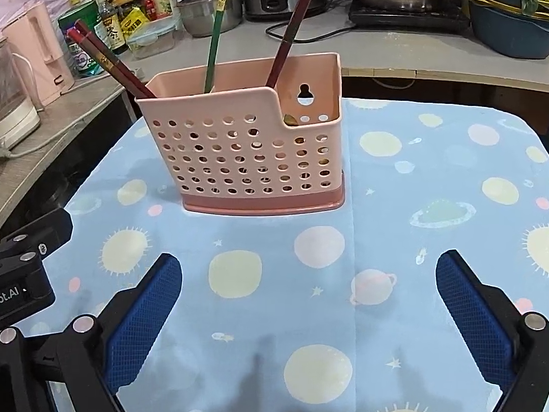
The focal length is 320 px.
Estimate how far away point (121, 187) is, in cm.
37.8
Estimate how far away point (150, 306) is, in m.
0.084
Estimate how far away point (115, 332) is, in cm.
6.4
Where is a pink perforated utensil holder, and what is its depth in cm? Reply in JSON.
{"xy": [232, 156], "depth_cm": 28.4}
